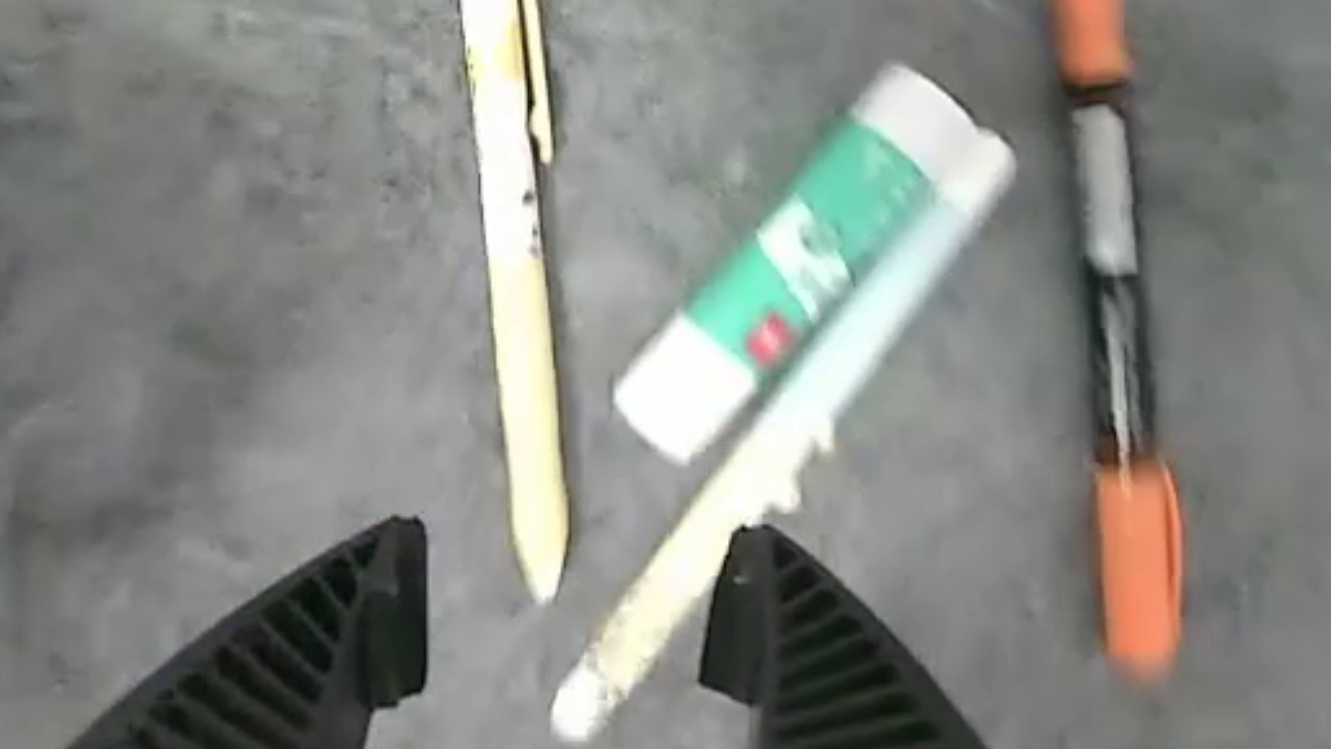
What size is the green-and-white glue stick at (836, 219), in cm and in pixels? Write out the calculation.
Actual size: about 8.5 cm
Opposite edges: (646, 440), (945, 94)
Apparent size = sqrt((945 - 646)^2 + (440 - 94)^2) = 457 px
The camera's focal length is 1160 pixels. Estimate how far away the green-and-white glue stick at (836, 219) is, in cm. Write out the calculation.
Distance from the camera = focal length * actual size / apparent size = 1160 * 8.5 / 457 = 21.6 cm
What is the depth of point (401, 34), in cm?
22.9
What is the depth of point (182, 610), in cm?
24.5
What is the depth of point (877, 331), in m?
0.227
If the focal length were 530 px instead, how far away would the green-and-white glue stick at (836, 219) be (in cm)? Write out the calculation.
Distance from the camera = focal length * actual size / apparent size = 530 * 8.5 / 457 = 9.9 cm
